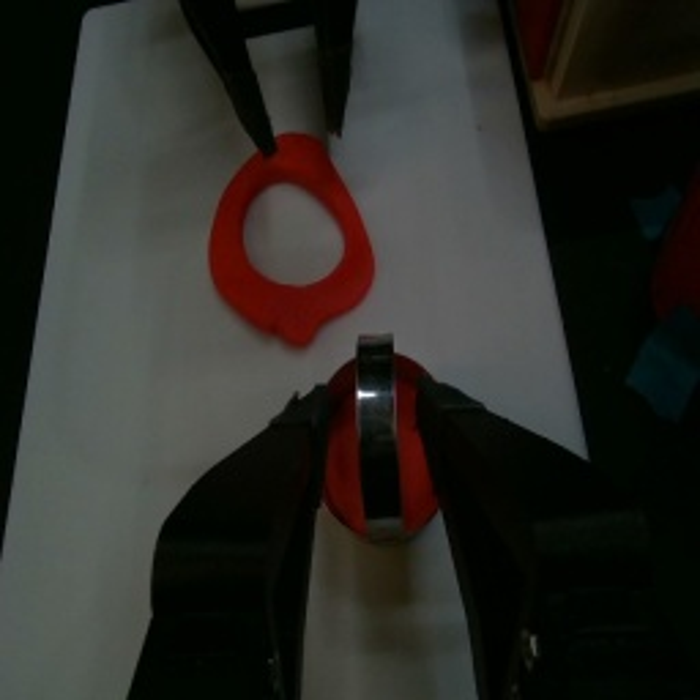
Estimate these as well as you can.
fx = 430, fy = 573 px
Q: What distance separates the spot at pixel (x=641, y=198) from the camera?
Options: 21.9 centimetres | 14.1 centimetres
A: 21.9 centimetres
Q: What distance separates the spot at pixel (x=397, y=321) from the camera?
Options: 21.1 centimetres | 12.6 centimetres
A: 21.1 centimetres
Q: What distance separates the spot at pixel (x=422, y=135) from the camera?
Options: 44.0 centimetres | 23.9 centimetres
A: 23.9 centimetres
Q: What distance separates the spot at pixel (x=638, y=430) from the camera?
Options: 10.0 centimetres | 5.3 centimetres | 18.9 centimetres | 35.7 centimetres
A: 18.9 centimetres
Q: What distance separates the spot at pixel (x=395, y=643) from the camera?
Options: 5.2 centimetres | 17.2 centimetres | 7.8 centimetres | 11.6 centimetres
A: 17.2 centimetres
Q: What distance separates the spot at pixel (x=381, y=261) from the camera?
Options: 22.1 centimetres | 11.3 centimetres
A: 22.1 centimetres
